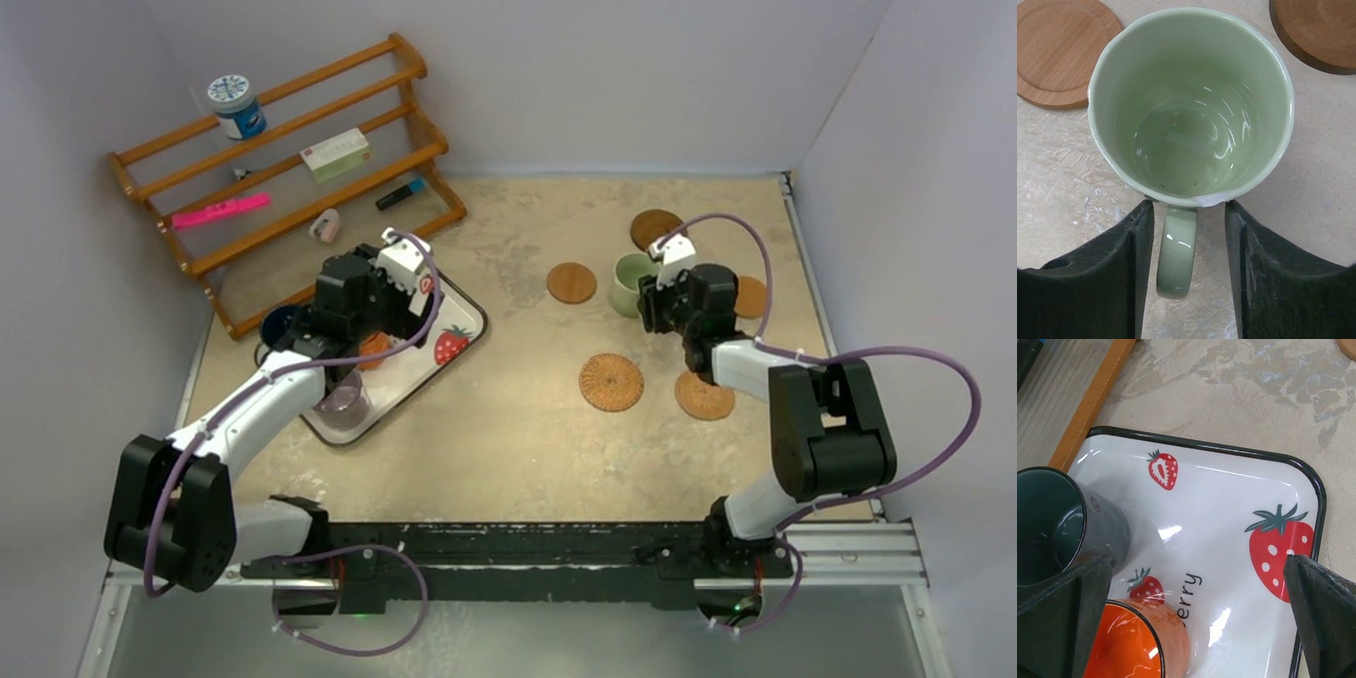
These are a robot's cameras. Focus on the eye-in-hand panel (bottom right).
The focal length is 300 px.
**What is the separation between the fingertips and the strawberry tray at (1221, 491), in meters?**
0.152

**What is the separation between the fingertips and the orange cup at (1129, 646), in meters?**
0.165

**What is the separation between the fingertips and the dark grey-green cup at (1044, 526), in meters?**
0.202

